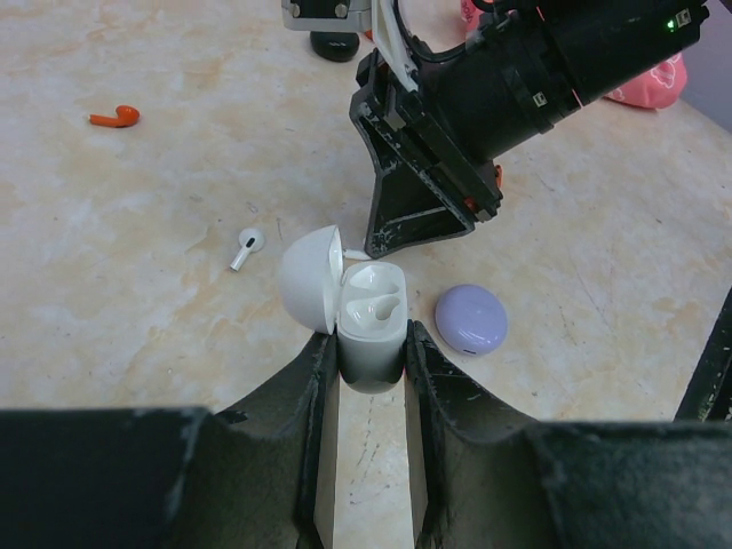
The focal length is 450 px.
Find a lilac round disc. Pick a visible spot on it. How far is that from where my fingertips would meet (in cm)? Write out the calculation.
Where the fingertips would meet: at (374, 332), depth ≈ 14.9 cm
Lilac round disc: at (469, 318), depth ≈ 28.9 cm
Ahead = object depth − fingertip depth = 28.9 − 14.9 = 14.0 cm
Right of the fingertips ≈ 6.2 cm
Down from the fingertips ≈ 0.9 cm
Distance = √(ahead² + right² + down²) = √(14.0² + 6.2² + 0.9²) = 15.3 cm
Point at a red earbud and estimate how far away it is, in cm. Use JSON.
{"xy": [120, 120], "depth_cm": 31.9}
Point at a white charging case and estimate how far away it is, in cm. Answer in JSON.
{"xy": [372, 326], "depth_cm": 12.3}
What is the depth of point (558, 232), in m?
0.388
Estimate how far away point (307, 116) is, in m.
0.383
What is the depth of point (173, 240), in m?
0.285
